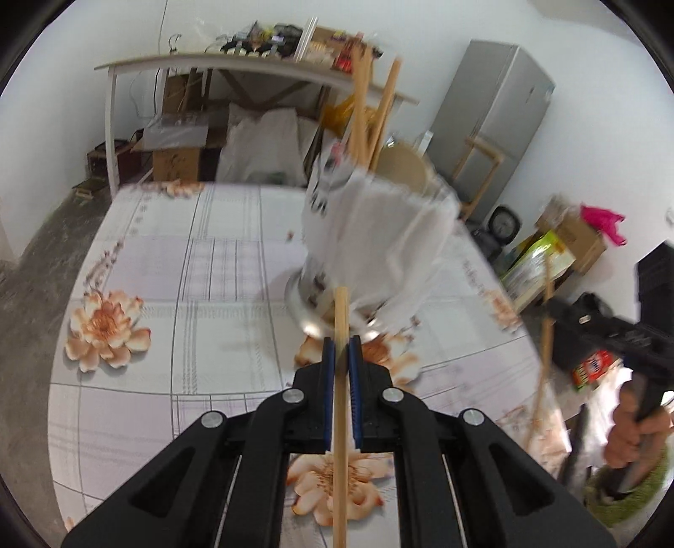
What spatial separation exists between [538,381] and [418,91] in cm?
229.4

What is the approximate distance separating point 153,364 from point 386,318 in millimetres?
218

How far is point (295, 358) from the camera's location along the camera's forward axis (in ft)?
0.766

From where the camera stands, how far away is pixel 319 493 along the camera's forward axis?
152mm

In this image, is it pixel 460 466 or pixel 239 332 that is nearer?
pixel 460 466

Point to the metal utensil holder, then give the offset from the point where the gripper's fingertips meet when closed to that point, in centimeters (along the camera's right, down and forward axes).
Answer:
(313, 295), offset (-2.2, -2.4, 11.5)

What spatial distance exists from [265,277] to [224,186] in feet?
0.681

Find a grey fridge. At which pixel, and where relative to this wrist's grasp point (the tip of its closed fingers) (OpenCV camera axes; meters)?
(489, 113), offset (1.087, -1.254, 1.187)

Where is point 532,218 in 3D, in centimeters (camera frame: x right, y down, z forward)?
(159.4, -53.9, 163.1)

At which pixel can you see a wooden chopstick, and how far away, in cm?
(340,311), 13.9 cm

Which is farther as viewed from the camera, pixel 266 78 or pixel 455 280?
pixel 266 78

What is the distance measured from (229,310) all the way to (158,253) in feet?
0.414

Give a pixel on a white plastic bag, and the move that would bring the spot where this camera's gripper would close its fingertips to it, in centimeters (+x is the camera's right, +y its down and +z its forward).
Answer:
[379, 240], offset (2.8, -6.3, 3.8)

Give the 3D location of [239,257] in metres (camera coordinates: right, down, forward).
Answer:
(-0.119, -0.032, 0.298)

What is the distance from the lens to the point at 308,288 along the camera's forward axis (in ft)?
0.822

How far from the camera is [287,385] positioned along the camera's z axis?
8.36 inches

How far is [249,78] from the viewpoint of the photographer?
1276mm

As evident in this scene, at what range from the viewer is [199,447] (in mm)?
53

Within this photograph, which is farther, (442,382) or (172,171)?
(172,171)

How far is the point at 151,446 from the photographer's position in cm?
13.0

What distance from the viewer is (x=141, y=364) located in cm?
17.2
